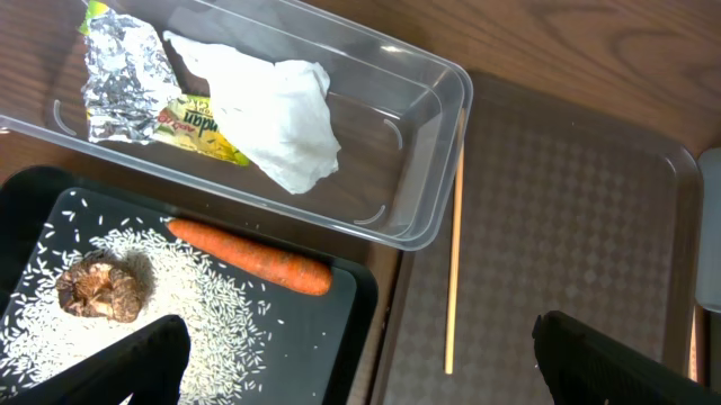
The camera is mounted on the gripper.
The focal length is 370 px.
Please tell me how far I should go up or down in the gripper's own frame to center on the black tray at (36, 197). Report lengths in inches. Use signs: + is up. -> -1.6
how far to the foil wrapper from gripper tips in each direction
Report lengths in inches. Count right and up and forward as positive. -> [-7.1, 1.1, 8.7]
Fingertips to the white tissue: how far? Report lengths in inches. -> 9.2
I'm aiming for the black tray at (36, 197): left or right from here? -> left
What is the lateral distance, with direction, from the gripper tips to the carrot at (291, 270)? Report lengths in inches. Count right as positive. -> -2.2
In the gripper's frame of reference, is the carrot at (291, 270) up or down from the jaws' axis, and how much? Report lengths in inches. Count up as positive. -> -3.9
